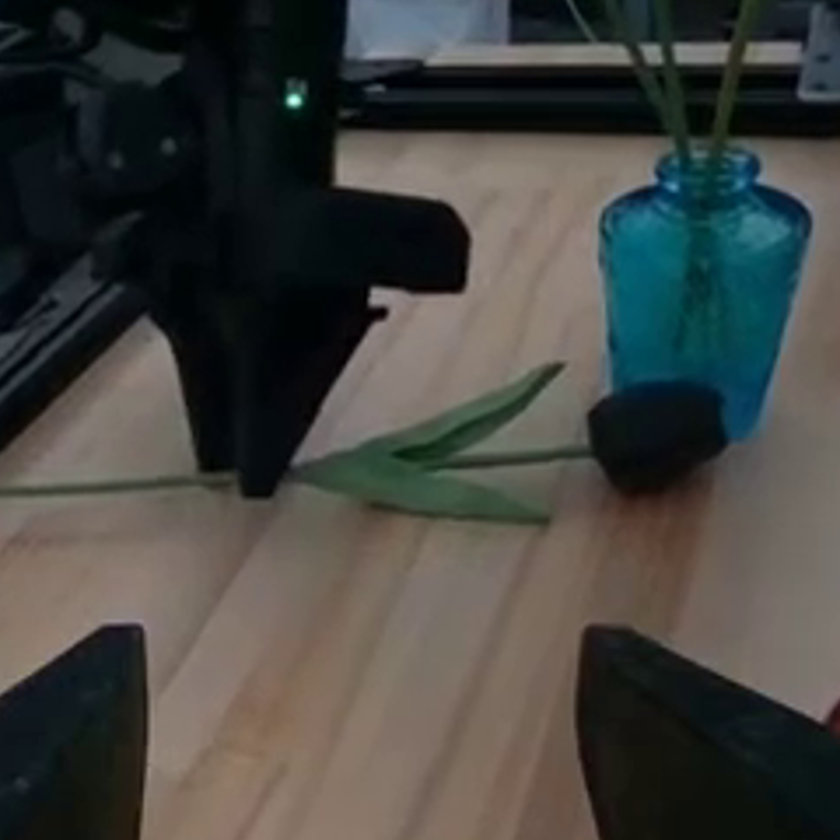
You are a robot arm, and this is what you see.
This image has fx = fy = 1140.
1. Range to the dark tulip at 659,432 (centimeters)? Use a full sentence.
The estimated depth of the dark tulip at 659,432 from the camera is 38.7 centimeters.
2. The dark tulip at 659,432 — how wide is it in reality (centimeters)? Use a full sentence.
The dark tulip at 659,432 is roughly 4.6 centimeters across.
